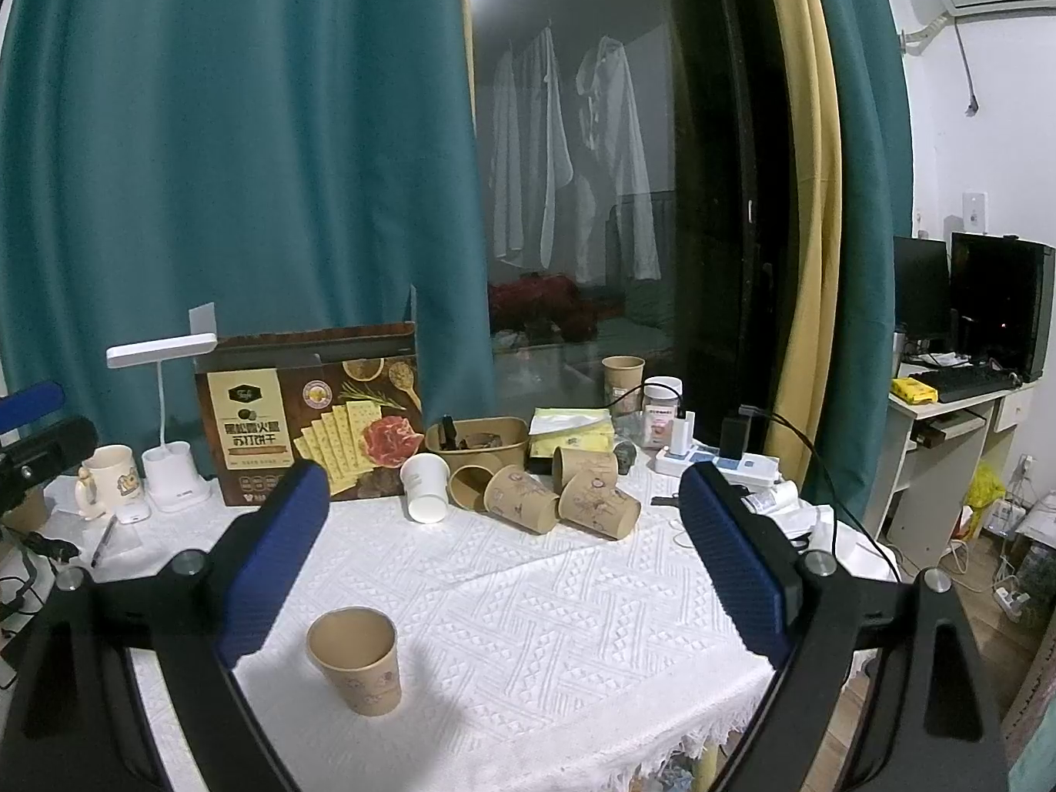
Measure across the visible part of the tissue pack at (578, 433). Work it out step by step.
Physical size: about 12.8 cm
Endpoints: (529, 433), (613, 433)
Size in the image = 613 - 529 = 84 px
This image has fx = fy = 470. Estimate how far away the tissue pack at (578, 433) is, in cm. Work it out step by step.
Depth = focal length * physical size / size in the image = 470 * 12.8 / 84 = 71.6 cm
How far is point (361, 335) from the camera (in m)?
0.633
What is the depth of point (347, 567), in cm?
50.7
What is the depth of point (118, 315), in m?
0.607
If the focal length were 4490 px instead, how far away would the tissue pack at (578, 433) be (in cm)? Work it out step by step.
Depth = focal length * physical size / size in the image = 4490 * 12.8 / 84 = 684.2 cm
